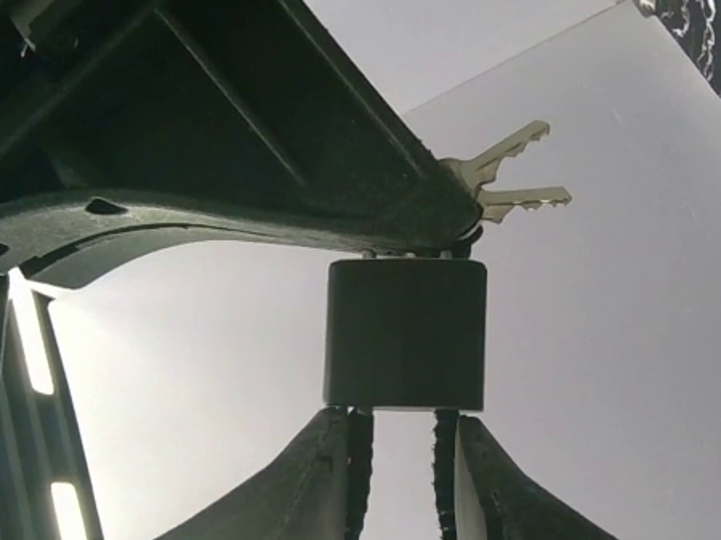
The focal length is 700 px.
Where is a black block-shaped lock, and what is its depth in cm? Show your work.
Location: (406, 302)
Edge pixels: (327, 331), (484, 336)
Span in pixels = √((484 − 327)² + (336 − 331)²) = 157 px
Actual span ≈ 3.2 cm
Depth = focal length × actual span / span in pixels = 700 × 3.2 / 157 = 14.3 cm
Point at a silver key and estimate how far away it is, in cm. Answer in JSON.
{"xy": [476, 172], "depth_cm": 14.8}
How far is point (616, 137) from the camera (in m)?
0.907
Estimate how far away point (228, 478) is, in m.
0.903
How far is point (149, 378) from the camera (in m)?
0.974
